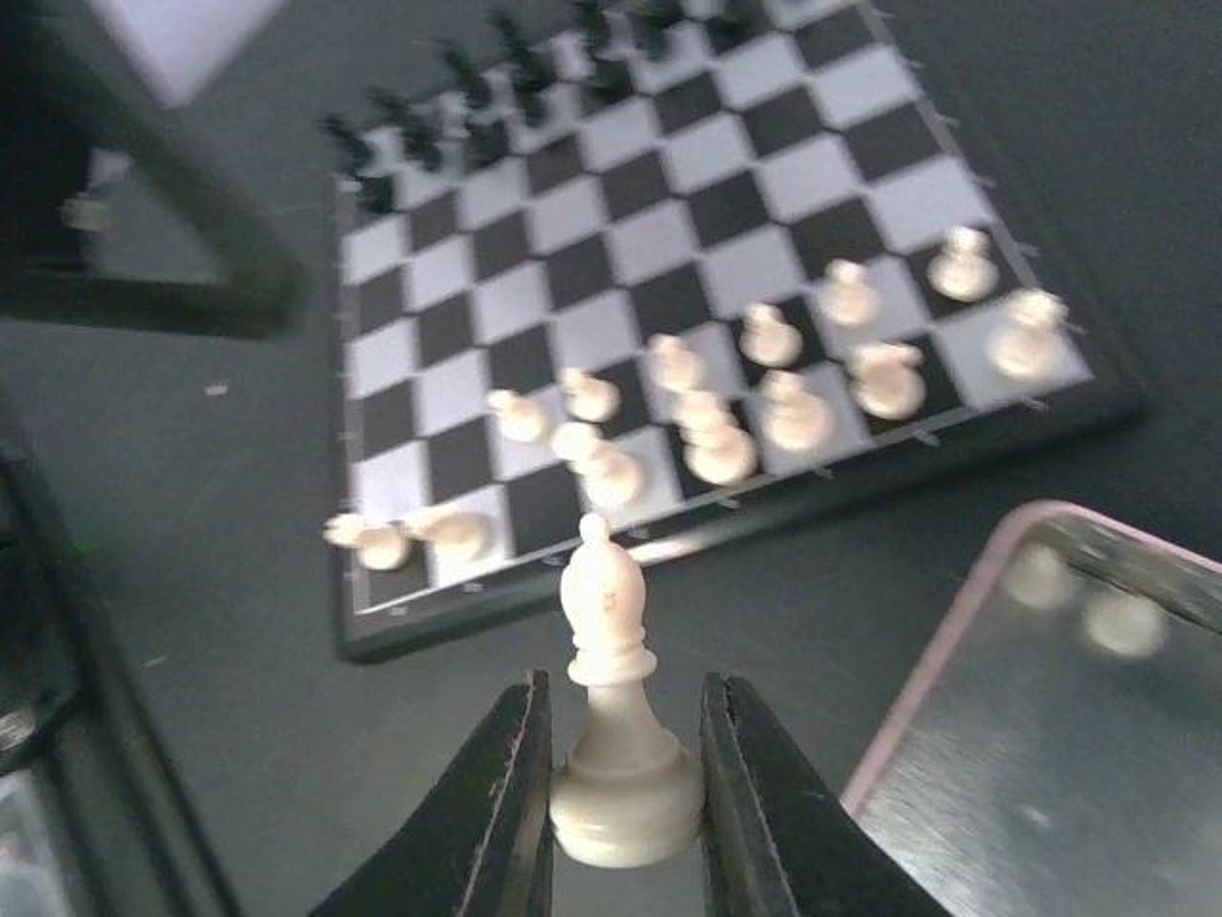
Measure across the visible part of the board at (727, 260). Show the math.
Actual size ≈ 27.2 cm
Opposite edges: (338, 388), (1000, 172)
Size in the image = √((1000 - 338)² + (388 - 172)²) = 696 px
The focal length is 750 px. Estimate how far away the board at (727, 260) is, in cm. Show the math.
Distance = focal length · actual size / size in the image = 750 · 27.2 / 696 = 29.3 cm
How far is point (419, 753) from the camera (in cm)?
26.6
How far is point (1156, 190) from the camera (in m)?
0.246
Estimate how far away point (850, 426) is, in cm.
23.7
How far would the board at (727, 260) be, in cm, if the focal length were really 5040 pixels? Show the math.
Distance = focal length · actual size / size in the image = 5040 · 27.2 / 696 = 197.0 cm
